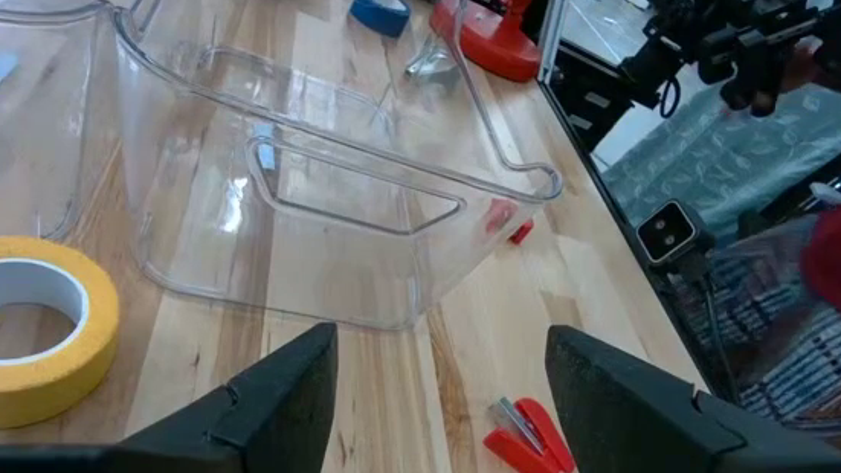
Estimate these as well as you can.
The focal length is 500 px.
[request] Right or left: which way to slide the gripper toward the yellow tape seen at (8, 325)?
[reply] Left
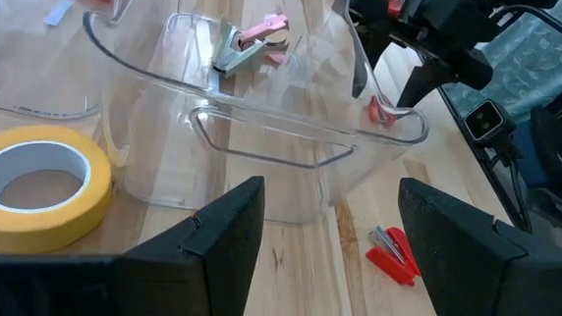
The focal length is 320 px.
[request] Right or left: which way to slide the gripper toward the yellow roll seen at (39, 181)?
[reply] Left
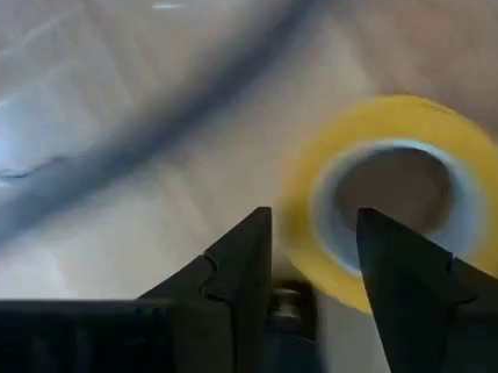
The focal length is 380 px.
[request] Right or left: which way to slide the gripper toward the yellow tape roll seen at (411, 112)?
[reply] Right
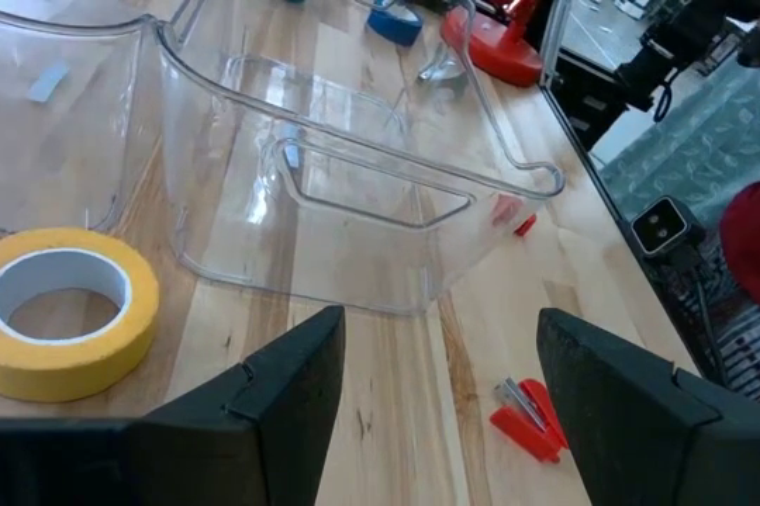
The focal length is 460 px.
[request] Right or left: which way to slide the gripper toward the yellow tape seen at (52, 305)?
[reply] Left
